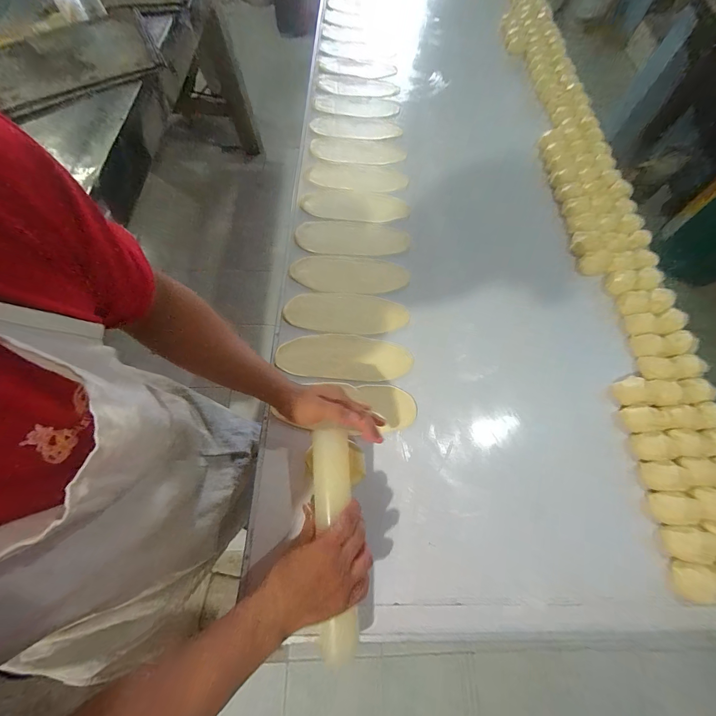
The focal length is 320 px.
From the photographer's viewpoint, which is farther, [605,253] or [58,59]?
[58,59]

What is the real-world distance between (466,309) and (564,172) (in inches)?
17.53

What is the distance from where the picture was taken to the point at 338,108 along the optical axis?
88.6cm

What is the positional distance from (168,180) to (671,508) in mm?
2618

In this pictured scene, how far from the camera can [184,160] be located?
6.548ft

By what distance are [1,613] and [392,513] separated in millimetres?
399

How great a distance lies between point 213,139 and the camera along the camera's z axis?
199.5cm

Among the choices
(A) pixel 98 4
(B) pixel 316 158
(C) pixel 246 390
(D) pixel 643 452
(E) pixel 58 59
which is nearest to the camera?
(C) pixel 246 390

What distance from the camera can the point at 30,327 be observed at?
7.67 inches

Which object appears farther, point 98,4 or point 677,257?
point 677,257

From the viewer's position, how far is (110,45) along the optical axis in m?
1.03

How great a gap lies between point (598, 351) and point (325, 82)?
1020 millimetres

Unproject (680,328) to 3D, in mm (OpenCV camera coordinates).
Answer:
(614, -56, 606)

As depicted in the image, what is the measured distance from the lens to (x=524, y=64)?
1013 millimetres

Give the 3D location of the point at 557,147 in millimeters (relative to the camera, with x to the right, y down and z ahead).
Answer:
(517, -546, 823)

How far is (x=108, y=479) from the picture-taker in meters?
0.23

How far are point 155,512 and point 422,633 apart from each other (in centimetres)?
37.3

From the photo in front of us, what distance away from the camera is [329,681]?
1054mm

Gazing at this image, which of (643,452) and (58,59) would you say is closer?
(643,452)

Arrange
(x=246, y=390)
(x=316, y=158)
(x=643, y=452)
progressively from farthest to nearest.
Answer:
(x=316, y=158), (x=643, y=452), (x=246, y=390)

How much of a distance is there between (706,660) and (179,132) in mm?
3574

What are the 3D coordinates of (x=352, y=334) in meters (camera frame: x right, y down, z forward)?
(-0.010, -0.044, 0.594)

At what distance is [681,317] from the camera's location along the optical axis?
24.17 inches
